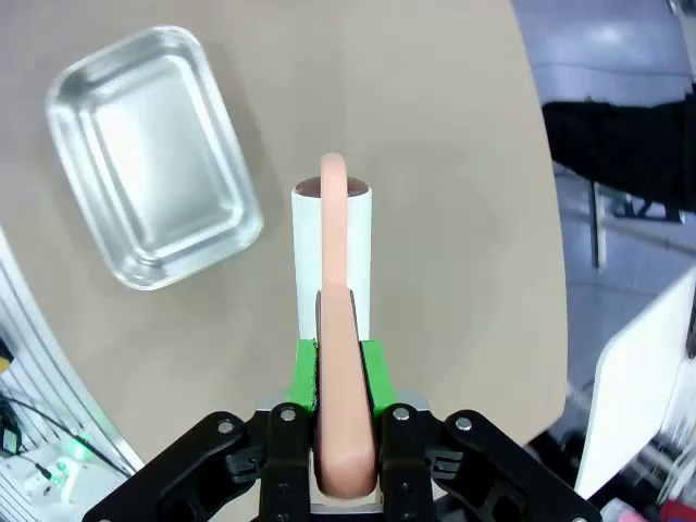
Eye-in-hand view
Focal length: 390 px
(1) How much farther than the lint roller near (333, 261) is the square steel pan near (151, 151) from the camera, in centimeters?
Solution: 13.6
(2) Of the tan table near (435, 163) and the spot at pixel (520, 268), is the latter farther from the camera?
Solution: yes
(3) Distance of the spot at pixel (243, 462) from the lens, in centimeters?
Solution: 9.4
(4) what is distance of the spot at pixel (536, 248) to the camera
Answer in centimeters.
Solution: 46.3
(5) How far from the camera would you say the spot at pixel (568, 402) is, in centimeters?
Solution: 201.9
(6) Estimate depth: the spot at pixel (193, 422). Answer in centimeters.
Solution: 38.3
